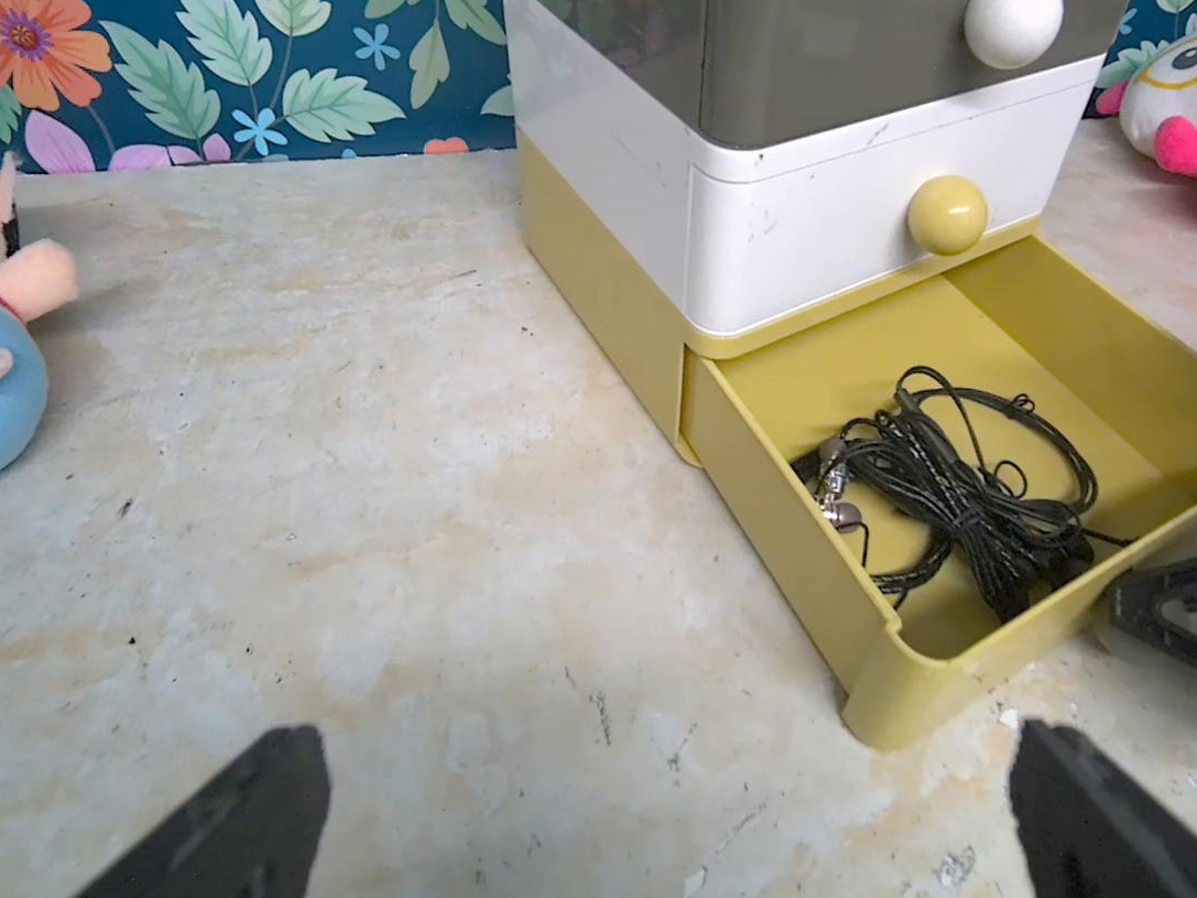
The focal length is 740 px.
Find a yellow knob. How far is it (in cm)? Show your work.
Position in the image: (949, 214)
Edge pixels: (907, 215), (988, 215)
Size in the image = 988 − 907 = 81 px
True size ≈ 2.9 cm
Distance from the camera = focal length × true size / size in the image = 740 × 2.9 / 81 = 26.5 cm
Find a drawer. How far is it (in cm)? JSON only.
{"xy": [1015, 324], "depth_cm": 38.1}
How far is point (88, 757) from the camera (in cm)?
23.5
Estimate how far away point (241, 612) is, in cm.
27.2
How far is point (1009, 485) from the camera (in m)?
0.318
